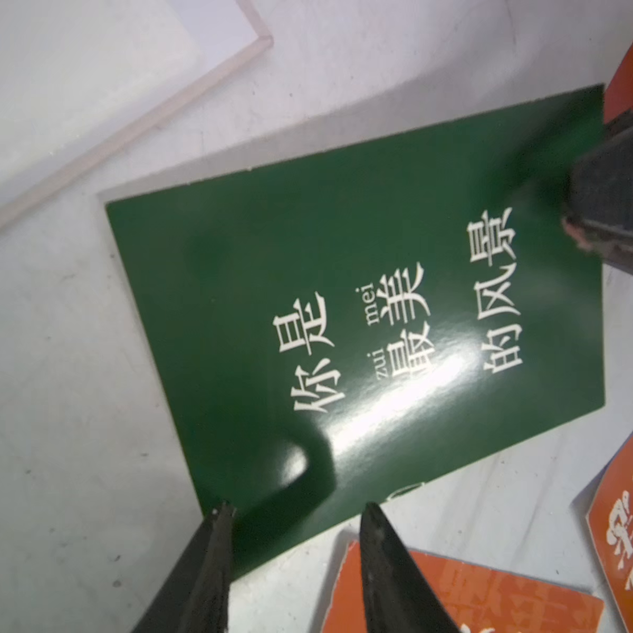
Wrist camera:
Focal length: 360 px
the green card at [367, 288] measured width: 10.1 cm
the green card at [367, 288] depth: 10.4 cm
